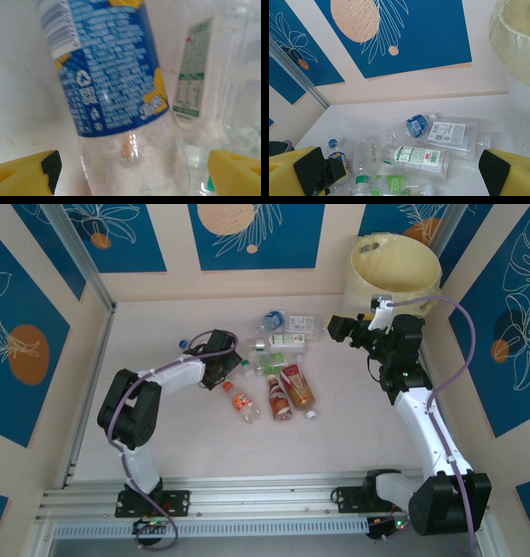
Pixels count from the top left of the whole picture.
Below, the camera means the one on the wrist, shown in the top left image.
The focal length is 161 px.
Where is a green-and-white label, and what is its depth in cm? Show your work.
Position in the image: (191, 81)
Endpoints: (184, 121), (198, 23)
Span in the image = √((198 - 184)² + (121 - 23)²) = 99 px
Real span ≈ 7.2 cm
Distance from the camera = focal length × real span / span in the image = 161 × 7.2 / 99 = 11.7 cm
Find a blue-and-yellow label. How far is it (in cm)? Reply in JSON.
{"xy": [118, 81], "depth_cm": 6.8}
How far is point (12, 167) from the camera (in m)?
0.071
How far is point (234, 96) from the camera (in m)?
0.104
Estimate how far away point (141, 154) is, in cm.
7.9
